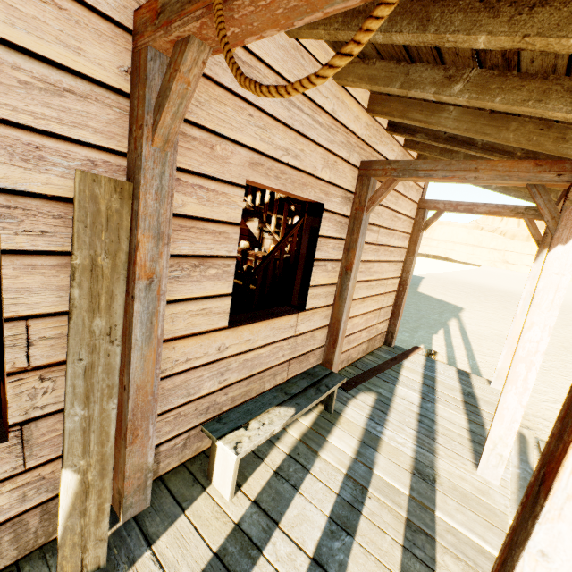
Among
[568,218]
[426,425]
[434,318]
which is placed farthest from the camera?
[434,318]

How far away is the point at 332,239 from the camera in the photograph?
3180mm

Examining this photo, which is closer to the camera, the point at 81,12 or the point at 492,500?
the point at 81,12

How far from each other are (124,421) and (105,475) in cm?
26

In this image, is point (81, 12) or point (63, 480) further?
point (63, 480)

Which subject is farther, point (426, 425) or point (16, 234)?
point (426, 425)

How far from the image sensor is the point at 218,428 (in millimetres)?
2084

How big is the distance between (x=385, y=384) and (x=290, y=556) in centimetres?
271

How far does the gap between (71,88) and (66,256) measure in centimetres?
73

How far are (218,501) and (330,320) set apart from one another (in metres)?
2.19

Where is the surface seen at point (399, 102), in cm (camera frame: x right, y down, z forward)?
(112, -181, 283)

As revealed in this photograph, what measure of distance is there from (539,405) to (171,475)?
20.4ft

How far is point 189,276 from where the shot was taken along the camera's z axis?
1.90 metres

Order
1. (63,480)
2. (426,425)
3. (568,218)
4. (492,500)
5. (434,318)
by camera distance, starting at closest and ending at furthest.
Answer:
(63,480) → (568,218) → (492,500) → (426,425) → (434,318)

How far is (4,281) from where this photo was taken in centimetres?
122

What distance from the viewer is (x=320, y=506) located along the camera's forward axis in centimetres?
211

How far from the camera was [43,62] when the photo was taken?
1140 millimetres

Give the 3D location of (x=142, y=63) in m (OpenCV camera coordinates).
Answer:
(-0.65, -1.01, 1.29)

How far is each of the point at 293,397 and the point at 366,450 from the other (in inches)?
35.4

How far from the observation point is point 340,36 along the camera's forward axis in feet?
5.71

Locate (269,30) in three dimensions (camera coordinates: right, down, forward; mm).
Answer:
(-59, -904, 1014)

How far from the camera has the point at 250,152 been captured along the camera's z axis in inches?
79.7

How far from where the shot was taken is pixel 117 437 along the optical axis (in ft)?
5.75
